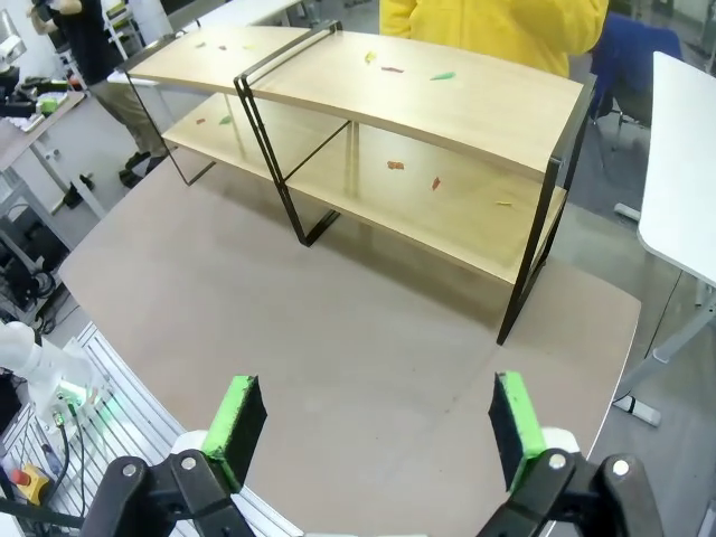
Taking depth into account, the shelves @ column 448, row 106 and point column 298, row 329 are 42.8 cm apart.
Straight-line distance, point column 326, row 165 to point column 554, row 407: 51.9 cm.
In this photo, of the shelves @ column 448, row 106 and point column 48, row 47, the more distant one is point column 48, row 47.
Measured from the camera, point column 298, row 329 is 66.6 cm away.
